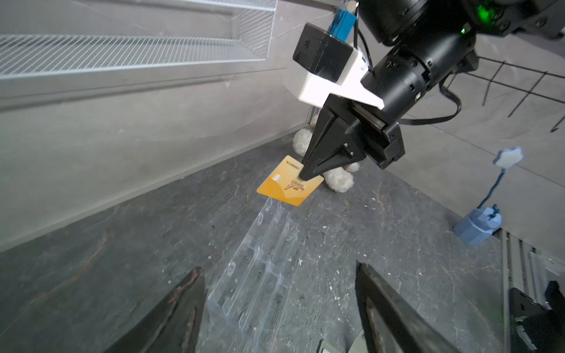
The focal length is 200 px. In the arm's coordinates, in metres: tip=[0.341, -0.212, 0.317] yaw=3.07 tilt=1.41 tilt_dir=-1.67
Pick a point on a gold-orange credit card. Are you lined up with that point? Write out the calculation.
Gold-orange credit card: at (287, 187)
Where the gripper would land, going straight down: below the image
Error right in the image ≈ 0.016 m
Error up in the image ≈ 0.137 m
Image right, in the arm's axes = (cos(yaw), sin(yaw)) = (cos(3.07), sin(3.07)) = (-0.997, 0.072)
Image up, in the arm's axes = (-sin(yaw), cos(yaw)) = (-0.072, -0.997)
Move = error right × image right + error up × image up = 0.016 × (-0.997, 0.072) + 0.137 × (-0.072, -0.997) = (-0.026, -0.135) m
Target = tip + move = (0.341, -0.212) + (-0.026, -0.135) = (0.315, -0.347) m
Distance to move = √((-0.026)² + (-0.135)²) = 0.137 m
Lined up (within 0.02 m)? 0.137 ≥ 0.02, so no
